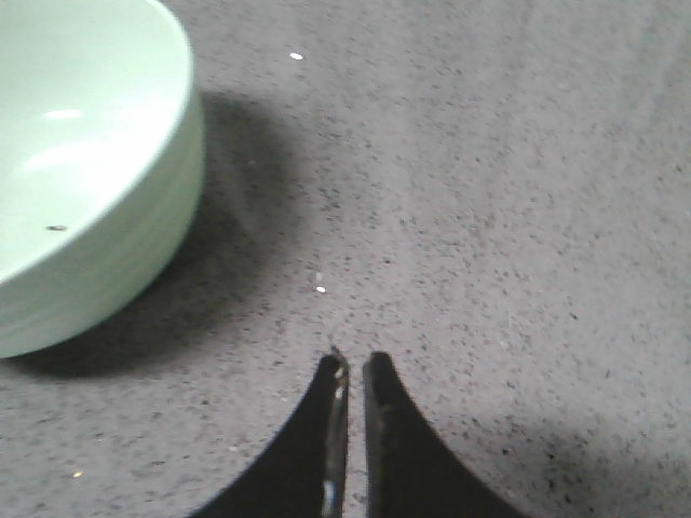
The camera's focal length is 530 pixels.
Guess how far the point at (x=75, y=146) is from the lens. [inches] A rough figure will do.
12 in

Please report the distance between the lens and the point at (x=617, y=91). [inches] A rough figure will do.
13 in

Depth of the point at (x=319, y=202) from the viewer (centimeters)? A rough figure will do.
29 cm

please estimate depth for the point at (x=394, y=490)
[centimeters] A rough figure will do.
7 cm

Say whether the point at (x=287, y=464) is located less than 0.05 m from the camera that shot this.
No

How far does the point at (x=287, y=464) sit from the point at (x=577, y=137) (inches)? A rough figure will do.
11 in

